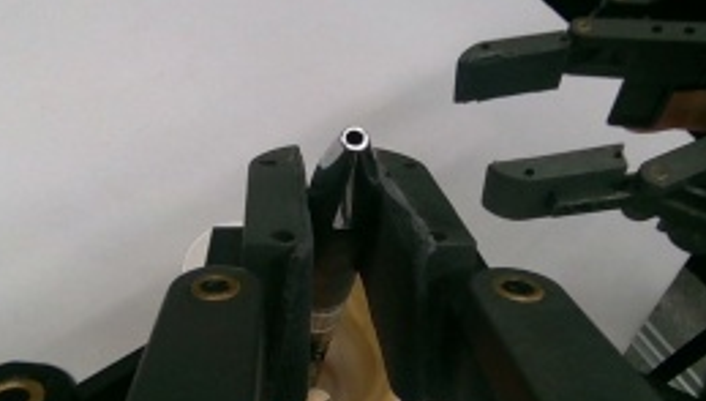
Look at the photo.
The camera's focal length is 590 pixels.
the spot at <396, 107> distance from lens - 0.369 meters
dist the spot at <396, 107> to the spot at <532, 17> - 0.193 meters
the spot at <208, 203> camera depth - 0.279 meters
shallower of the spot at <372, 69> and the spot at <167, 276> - The spot at <167, 276>
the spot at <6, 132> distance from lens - 0.252 meters
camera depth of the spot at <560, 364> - 0.064 meters
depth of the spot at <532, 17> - 0.492 meters
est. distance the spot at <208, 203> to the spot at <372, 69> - 0.153 meters
